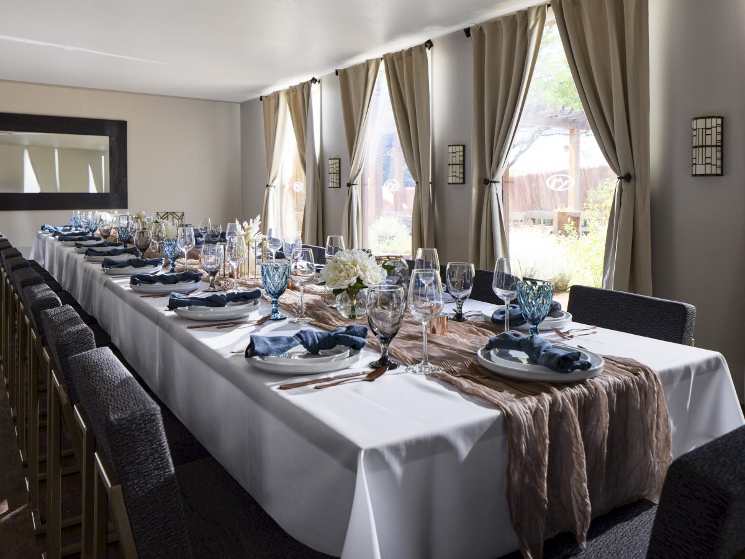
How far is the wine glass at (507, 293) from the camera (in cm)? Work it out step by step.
Edges: (516, 258), (504, 331)
True size: about 21.4 cm
Size in pixels = sqrt((516 - 504)^2 + (331 - 258)^2) = 74 px
Focal length: about 610 px
Distance = focal length * true size / size in pixels = 610 * 21.4 / 74 = 176.4 cm
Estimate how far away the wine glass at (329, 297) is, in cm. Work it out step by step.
Edges: (338, 235), (327, 305)
True size: about 29.8 cm
Size in pixels = sqrt((338 - 327)^2 + (305 - 235)^2) = 71 px
Distance = focal length * true size / size in pixels = 610 * 29.8 / 71 = 256.0 cm
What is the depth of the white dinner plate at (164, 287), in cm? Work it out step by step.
Edges: (131, 288), (198, 286)
True size: about 27.5 cm
Size in pixels = sqrt((198 - 131)^2 + (288 - 286)^2) = 67 px
Distance = focal length * true size / size in pixels = 610 * 27.5 / 67 = 250.4 cm
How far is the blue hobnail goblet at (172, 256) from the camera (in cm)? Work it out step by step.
Edges: (164, 238), (175, 271)
True size: about 17.5 cm
Size in pixels = sqrt((175 - 164)^2 + (271 - 238)^2) = 35 px
Distance = focal length * true size / size in pixels = 610 * 17.5 / 35 = 305.0 cm
